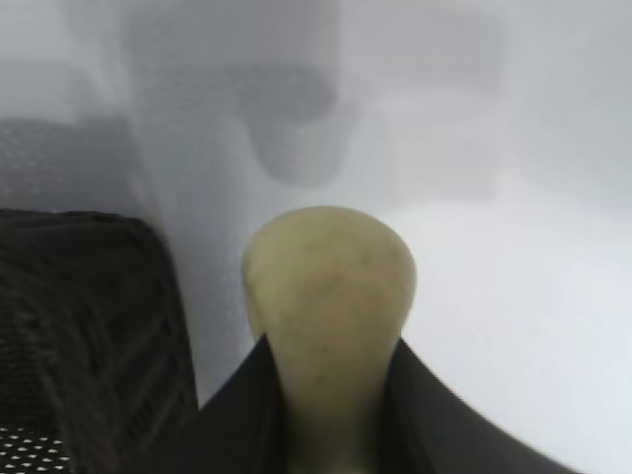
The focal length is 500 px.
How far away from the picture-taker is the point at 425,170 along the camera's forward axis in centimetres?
21.2

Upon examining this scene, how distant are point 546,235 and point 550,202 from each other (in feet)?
0.04

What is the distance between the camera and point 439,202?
0.21 meters

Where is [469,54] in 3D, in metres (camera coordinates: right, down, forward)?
(0.056, -0.066, 0.196)

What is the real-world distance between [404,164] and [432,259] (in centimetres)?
4.2

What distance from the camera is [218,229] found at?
0.24 m

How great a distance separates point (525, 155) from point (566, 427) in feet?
0.39

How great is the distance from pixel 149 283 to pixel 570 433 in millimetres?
191

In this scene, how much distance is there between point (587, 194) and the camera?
0.20 m

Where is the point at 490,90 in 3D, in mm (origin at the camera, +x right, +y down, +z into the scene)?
(64, -53, 197)

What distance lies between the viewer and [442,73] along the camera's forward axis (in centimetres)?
20.0

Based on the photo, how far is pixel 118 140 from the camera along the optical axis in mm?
241

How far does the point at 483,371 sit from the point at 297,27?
0.549 ft

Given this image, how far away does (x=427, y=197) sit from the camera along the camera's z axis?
21.4 cm

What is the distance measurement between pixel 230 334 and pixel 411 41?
0.520 ft

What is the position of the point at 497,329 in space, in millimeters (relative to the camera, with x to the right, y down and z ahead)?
(75, 44, 220)

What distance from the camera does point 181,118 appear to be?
0.757 feet

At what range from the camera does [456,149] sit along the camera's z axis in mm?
206
